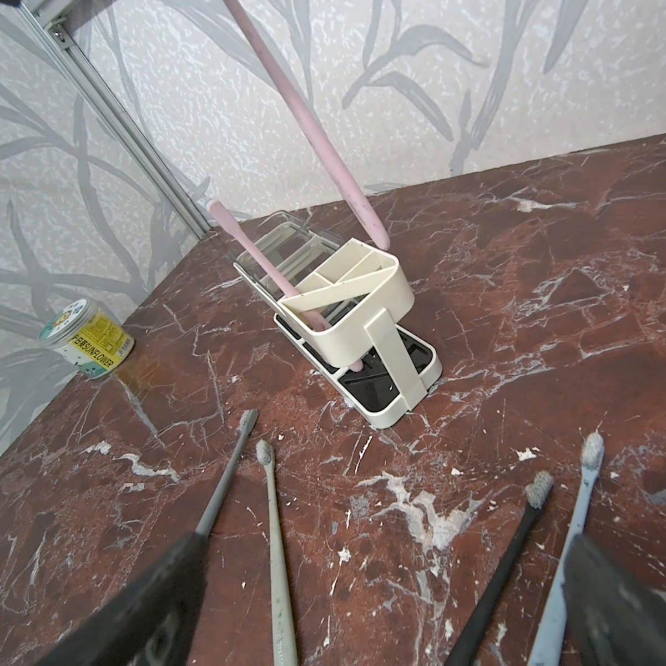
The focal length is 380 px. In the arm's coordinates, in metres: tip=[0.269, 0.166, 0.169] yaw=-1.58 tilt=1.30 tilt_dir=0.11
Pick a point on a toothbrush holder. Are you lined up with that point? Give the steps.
Toothbrush holder: at (351, 322)
Spot straight below the gripper: (500, 661)
Offset right in the picture ≈ -0.044 m
Offset up in the picture ≈ 0.153 m
Picture right, in the arm's axes = (cos(yaw), sin(yaw)) = (cos(-1.58), sin(-1.58)) = (-0.009, -1.000)
Picture up, in the arm's axes = (-sin(yaw), cos(yaw)) = (1.000, -0.009)
Move = offset right × picture right + offset up × picture up = -0.044 × (-0.009, -1.000) + 0.153 × (1.000, -0.009) = (0.153, 0.043) m
Goal = tip + move = (0.269, 0.166) + (0.153, 0.043) = (0.422, 0.209) m
Length of the move = √(0.153² + 0.043²) = 0.159 m
Lined up (within 0.02 m)? 0.159 ≥ 0.02, so no
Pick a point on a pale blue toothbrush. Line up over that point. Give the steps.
Pale blue toothbrush: at (580, 501)
Spot straight below the gripper: (500, 661)
Offset right in the picture ≈ 0.064 m
Offset up in the picture ≈ 0.067 m
Picture right, in the arm's axes = (cos(yaw), sin(yaw)) = (cos(-1.58), sin(-1.58)) = (-0.009, -1.000)
Picture up, in the arm's axes = (-sin(yaw), cos(yaw)) = (1.000, -0.009)
Move = offset right × picture right + offset up × picture up = 0.064 × (-0.009, -1.000) + 0.067 × (1.000, -0.009) = (0.066, -0.065) m
Goal = tip + move = (0.269, 0.166) + (0.066, -0.065) = (0.335, 0.101) m
Length of the move = √(0.066² + (-0.065)²) = 0.093 m
Already lined up (within 0.02 m)? 0.093 ≥ 0.02, so no
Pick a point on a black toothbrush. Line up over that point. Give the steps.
Black toothbrush: at (501, 570)
Spot straight below the gripper: (500, 661)
Offset right in the picture ≈ 0.010 m
Offset up in the picture ≈ 0.038 m
Picture right, in the arm's axes = (cos(yaw), sin(yaw)) = (cos(-1.58), sin(-1.58)) = (-0.009, -1.000)
Picture up, in the arm's axes = (-sin(yaw), cos(yaw)) = (1.000, -0.009)
Move = offset right × picture right + offset up × picture up = 0.010 × (-0.009, -1.000) + 0.038 × (1.000, -0.009) = (0.038, -0.010) m
Goal = tip + move = (0.269, 0.166) + (0.038, -0.010) = (0.307, 0.156) m
Length of the move = √(0.038² + (-0.010)²) = 0.039 m
Already lined up (within 0.02 m)? 0.039 ≥ 0.02, so no
